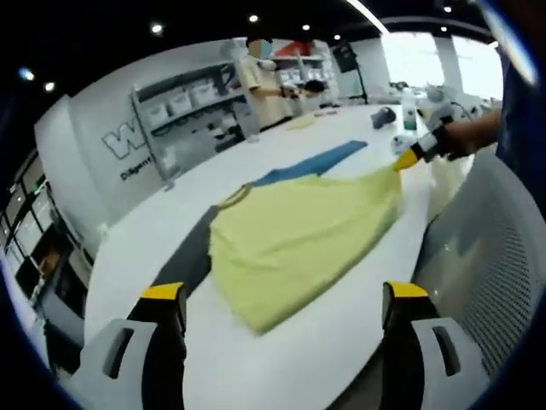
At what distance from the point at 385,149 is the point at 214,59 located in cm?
332.2

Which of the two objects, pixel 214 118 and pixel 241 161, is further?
pixel 214 118

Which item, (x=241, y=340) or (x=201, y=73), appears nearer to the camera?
(x=241, y=340)

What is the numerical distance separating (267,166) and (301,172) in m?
0.18

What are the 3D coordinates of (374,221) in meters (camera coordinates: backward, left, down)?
(-0.281, -0.169, 0.029)

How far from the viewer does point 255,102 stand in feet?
4.55

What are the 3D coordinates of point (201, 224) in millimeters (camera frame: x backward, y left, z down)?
(-438, 193, 49)

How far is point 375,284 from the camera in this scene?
19.3cm

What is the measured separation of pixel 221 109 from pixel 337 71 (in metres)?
3.21

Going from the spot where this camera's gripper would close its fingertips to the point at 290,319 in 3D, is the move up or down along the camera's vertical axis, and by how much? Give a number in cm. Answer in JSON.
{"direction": "down", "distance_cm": 9.1}

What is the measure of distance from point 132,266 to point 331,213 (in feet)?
1.75

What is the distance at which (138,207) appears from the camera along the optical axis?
83.2 centimetres

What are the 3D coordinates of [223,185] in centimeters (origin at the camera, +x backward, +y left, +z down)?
(-62.5, 18.8, -6.8)

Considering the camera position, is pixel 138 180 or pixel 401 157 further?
pixel 138 180

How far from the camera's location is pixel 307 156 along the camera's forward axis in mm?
629

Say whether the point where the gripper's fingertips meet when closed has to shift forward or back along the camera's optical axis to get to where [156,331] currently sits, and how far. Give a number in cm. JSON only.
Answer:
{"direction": "back", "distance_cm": 7.4}

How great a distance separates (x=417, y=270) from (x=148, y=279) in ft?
1.67

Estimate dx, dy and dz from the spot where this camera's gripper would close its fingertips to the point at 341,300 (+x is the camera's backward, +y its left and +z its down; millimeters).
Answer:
(-69, -83, 68)

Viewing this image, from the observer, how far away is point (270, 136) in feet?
3.80

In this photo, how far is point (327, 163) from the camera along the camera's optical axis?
1.719ft

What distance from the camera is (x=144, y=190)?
2140mm

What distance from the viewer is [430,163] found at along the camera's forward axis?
1.202ft

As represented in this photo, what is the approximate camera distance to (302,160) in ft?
2.01

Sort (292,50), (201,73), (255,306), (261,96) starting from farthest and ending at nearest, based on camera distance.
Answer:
(292,50)
(201,73)
(261,96)
(255,306)

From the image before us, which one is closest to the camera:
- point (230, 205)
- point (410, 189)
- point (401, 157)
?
point (401, 157)

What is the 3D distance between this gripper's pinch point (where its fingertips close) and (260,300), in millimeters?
129

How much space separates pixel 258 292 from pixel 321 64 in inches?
193.43
